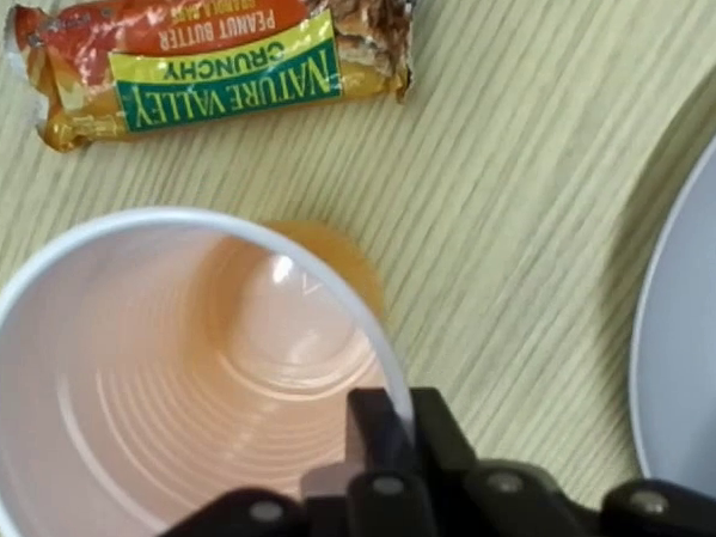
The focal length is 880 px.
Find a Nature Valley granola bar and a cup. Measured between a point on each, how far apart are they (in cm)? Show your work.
Nature Valley granola bar: at (219, 47), depth ≈ 26.1 cm
Cup: at (171, 377), depth ≈ 24.5 cm
Difference across the image ≈ 9.9 cm
Depth difference = 26.1 − 24.5 = 1.6 cm
Total distance = √(difference across the image² + depth difference²) = √(9.9² + 1.6²) = 10.0 cm
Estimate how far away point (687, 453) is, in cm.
30.2
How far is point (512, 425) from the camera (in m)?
0.31
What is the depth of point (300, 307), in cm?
27.8
